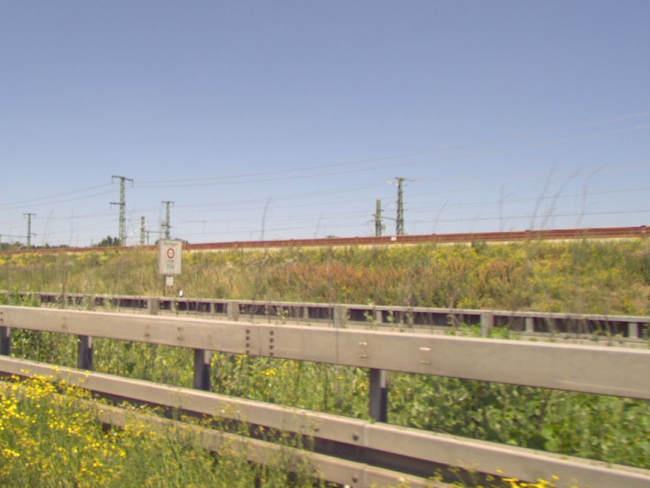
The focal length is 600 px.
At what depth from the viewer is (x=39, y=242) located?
4846 millimetres

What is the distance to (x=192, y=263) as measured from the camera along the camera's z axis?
4174cm

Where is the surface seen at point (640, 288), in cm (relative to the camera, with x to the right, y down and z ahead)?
(1131, 162, 2419)

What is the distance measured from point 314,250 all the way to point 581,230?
1493 cm

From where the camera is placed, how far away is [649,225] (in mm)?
30970

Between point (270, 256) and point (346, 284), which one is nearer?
point (346, 284)

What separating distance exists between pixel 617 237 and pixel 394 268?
10.4 metres

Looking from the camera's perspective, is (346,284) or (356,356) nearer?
(356,356)

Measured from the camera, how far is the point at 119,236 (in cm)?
6916

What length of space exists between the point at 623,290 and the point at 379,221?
149ft

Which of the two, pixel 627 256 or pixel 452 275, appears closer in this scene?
pixel 627 256

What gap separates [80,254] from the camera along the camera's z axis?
54.1 meters

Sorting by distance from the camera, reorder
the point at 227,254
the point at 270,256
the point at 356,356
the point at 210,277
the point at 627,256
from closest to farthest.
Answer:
the point at 356,356, the point at 627,256, the point at 210,277, the point at 270,256, the point at 227,254

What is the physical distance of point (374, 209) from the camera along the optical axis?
70.0 m

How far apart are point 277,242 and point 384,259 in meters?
9.71

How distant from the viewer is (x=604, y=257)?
94.1 feet

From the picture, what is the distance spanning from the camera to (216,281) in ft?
116

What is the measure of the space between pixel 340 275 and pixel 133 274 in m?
16.6

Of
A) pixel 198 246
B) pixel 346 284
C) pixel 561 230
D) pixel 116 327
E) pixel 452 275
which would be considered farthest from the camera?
pixel 198 246

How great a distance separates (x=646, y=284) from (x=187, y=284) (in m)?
23.7

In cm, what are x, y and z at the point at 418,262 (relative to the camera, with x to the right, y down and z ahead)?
(490, 100, 3366)

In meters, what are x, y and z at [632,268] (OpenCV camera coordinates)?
(11.57, 0.93, 25.34)

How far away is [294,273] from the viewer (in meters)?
32.6
